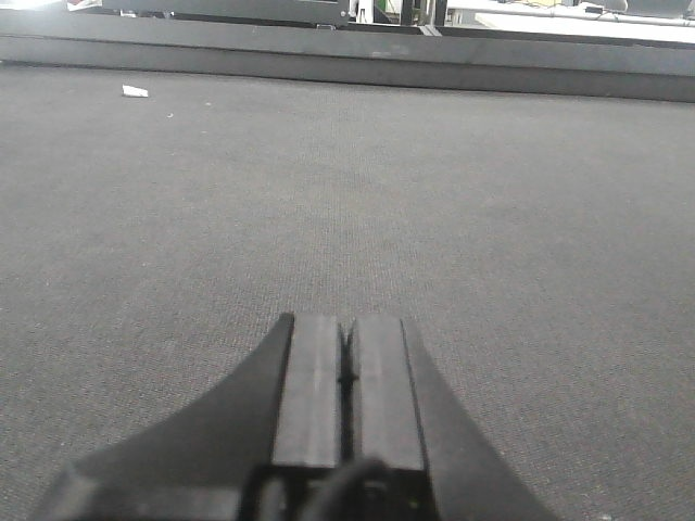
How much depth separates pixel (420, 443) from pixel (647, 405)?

19.8 centimeters

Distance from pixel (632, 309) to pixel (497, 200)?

17.8 centimeters

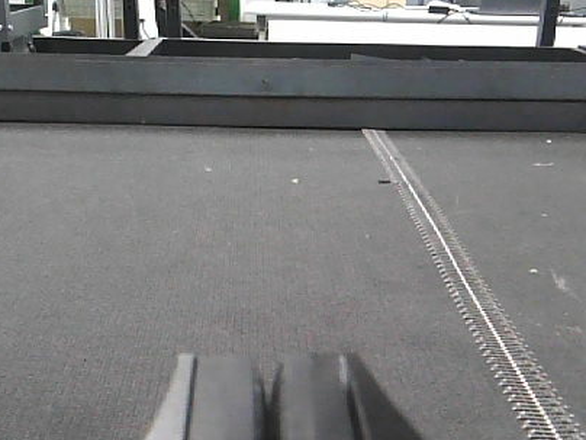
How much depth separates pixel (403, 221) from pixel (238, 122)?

27.9 centimeters

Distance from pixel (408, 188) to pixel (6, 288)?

38.1 centimeters

